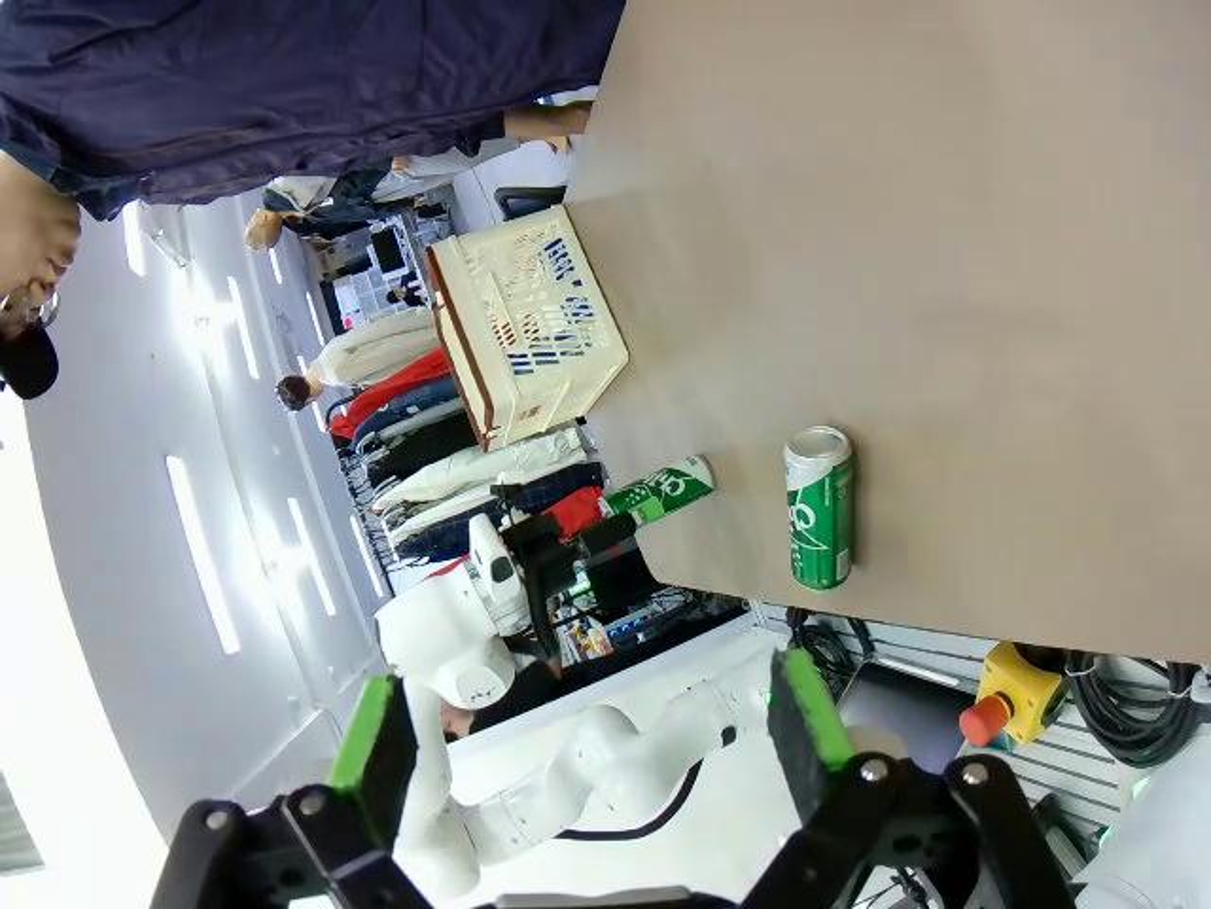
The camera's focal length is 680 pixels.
Input: What would you say the width of the can at (818, 453) is? (in mm)
Output: 50mm
